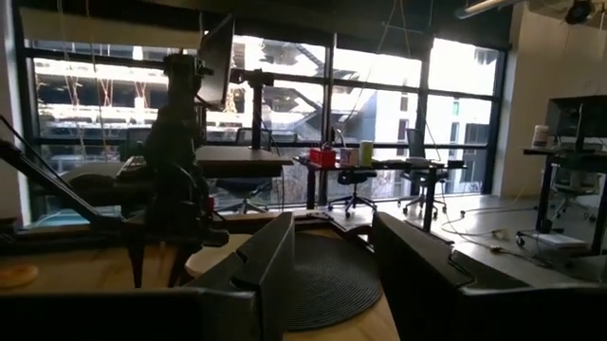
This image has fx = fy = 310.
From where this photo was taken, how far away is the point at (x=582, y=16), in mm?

Looks like 4079 mm.

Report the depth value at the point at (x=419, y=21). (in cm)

I'd estimate 396.3 cm.

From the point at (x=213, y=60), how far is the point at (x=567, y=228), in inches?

approx 162.1 in

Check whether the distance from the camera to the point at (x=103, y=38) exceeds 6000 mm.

nope

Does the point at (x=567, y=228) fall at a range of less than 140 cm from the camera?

nope

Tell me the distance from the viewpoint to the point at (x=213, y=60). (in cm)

Roughly 131.4 cm from the viewpoint.

